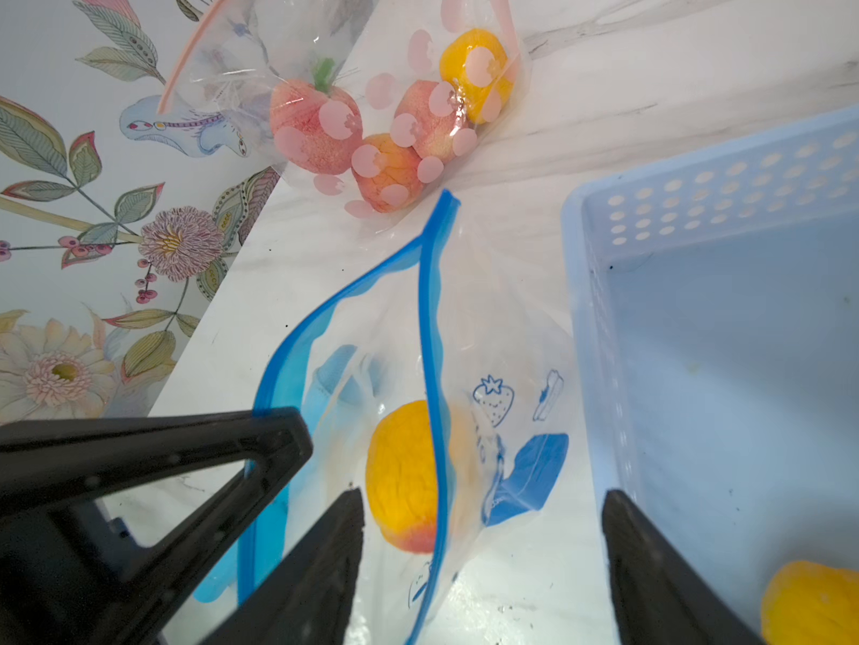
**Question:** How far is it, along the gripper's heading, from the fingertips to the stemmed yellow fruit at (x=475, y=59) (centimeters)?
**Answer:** 26.0 cm

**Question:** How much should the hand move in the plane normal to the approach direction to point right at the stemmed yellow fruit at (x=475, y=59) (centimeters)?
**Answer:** left: 0.6 cm, up: 12.4 cm

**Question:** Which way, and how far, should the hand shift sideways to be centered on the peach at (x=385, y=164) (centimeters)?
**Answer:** left: 7.7 cm

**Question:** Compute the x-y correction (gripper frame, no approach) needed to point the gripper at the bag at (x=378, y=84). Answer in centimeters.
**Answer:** left: 7.5 cm, up: 10.7 cm

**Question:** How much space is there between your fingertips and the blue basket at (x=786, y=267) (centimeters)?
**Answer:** 23.0 cm

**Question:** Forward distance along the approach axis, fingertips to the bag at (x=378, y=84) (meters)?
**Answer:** 0.236 m

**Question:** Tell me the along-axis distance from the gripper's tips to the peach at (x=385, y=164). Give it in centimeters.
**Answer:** 24.0 cm

